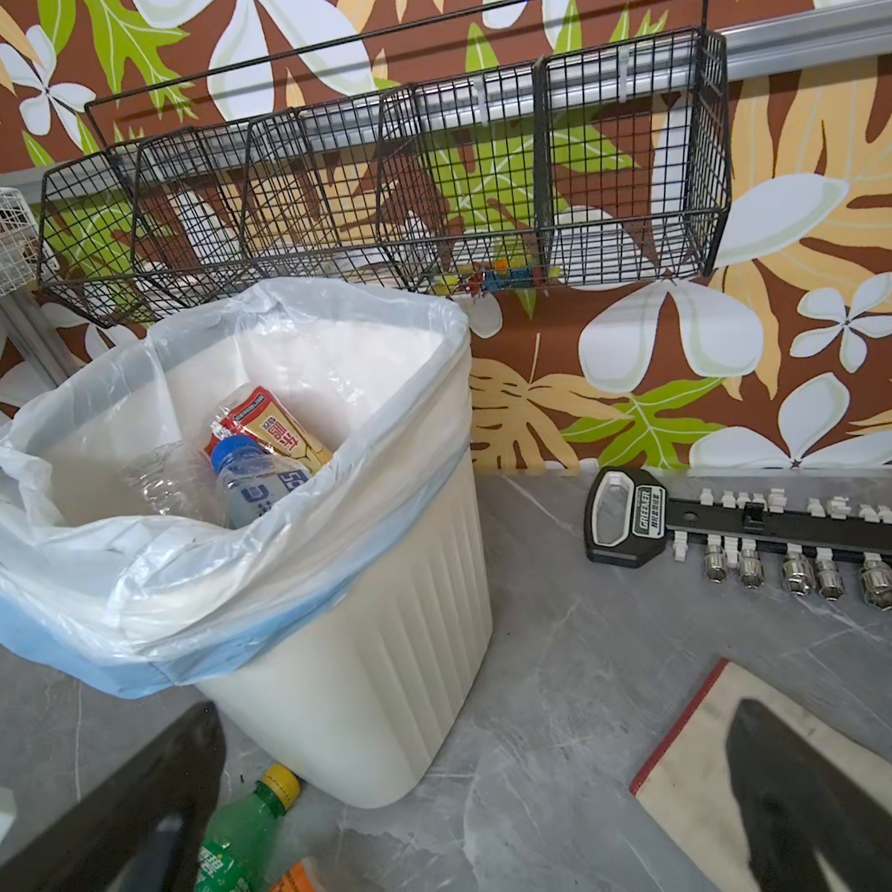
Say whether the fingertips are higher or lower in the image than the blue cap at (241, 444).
Lower.

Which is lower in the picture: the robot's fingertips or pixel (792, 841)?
Pixel (792, 841).

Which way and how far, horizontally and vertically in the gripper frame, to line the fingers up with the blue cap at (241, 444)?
16 centimetres to the left, 7 centimetres down.

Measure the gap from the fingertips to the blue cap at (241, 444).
31 centimetres.

